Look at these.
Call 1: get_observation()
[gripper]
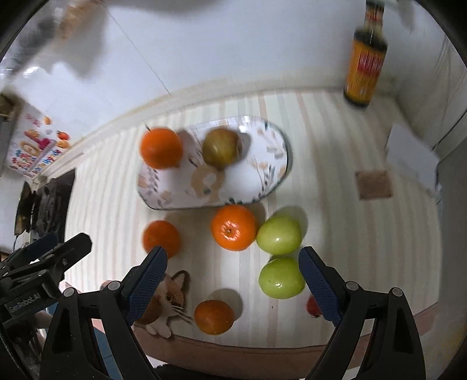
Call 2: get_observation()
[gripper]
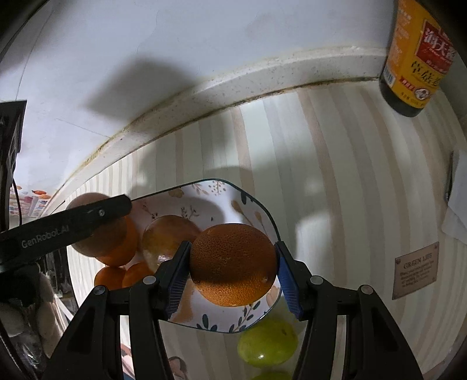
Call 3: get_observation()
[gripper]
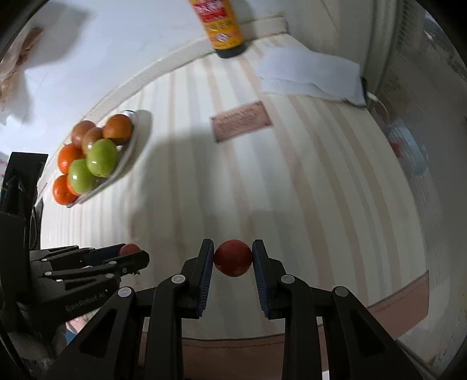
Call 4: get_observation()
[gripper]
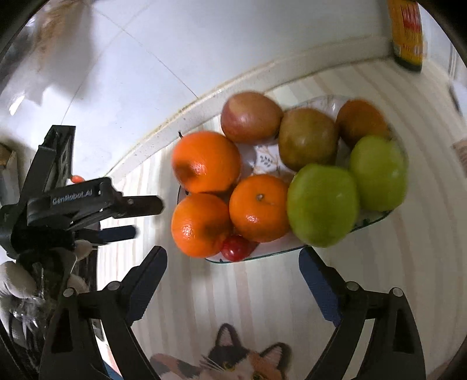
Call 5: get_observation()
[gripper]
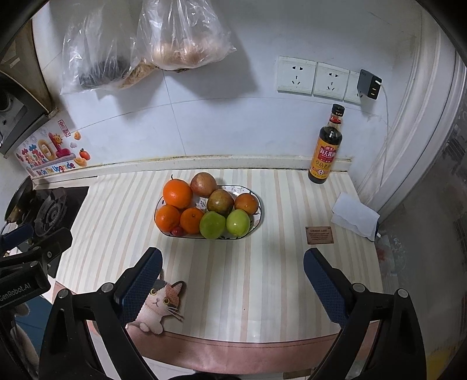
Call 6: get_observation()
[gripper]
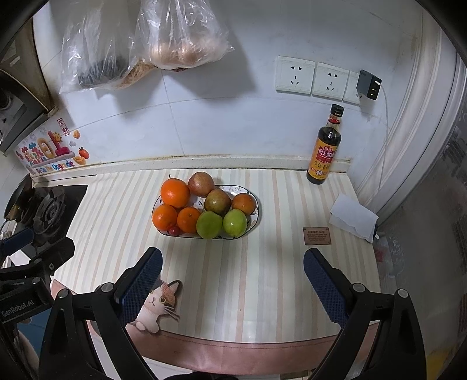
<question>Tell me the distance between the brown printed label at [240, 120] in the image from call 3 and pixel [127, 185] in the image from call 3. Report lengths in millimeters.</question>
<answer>201 mm</answer>
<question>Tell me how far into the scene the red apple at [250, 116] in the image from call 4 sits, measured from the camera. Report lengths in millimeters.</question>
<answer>162 mm</answer>
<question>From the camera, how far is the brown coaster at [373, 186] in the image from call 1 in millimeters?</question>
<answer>240 mm</answer>
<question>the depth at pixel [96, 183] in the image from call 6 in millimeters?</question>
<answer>593 mm</answer>
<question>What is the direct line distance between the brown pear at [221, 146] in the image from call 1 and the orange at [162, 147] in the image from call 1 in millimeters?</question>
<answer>104 mm</answer>
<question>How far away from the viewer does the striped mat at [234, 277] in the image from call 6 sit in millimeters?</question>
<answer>381 mm</answer>
